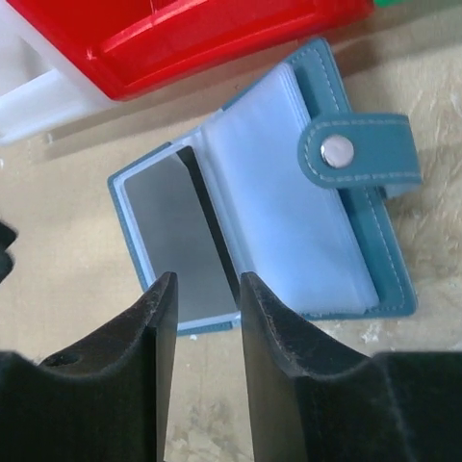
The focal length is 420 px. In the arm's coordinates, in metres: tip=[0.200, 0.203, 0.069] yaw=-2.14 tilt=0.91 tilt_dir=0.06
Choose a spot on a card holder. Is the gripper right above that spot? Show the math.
Card holder: at (234, 202)
Going straight down, the gripper lands at: (270, 256)
Error right in the picture ≈ -0.021 m
Error up in the picture ≈ 0.022 m
Picture right, in the arm's axes = (cos(yaw), sin(yaw)) = (cos(-2.14), sin(-2.14)) = (-0.539, -0.842)
Picture up, in the arm's axes = (-sin(yaw), cos(yaw)) = (0.842, -0.539)
Move = error right × picture right + error up × picture up = -0.021 × (-0.539, -0.842) + 0.022 × (0.842, -0.539) = (0.030, 0.006) m
Goal = tip + move = (0.200, 0.203) + (0.030, 0.006) = (0.230, 0.209) m
Length of the move = √(0.030² + 0.006²) = 0.031 m
Lined up (within 0.02 m)? 0.031 ≥ 0.02, so no
